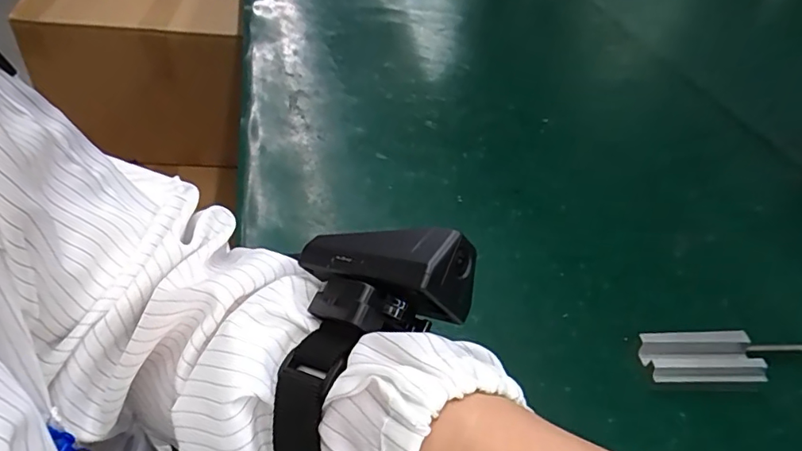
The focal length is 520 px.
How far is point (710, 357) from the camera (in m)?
0.340
